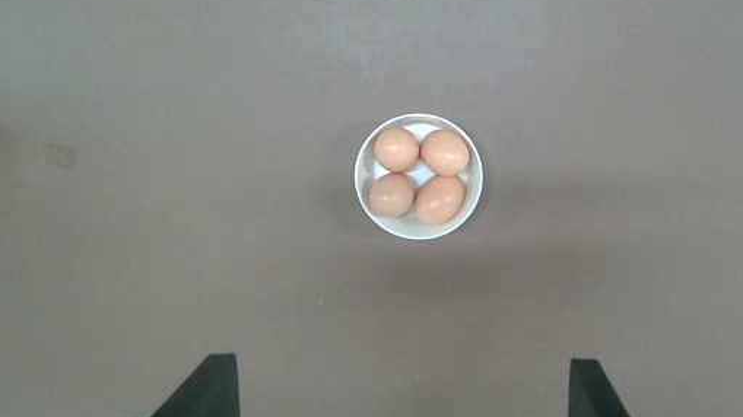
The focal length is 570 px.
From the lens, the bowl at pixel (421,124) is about 55.0 cm away.
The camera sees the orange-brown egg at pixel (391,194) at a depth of 52.3 cm.
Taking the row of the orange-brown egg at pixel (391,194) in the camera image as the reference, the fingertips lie below it.
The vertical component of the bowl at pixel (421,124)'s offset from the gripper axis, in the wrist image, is 5.6 cm up.
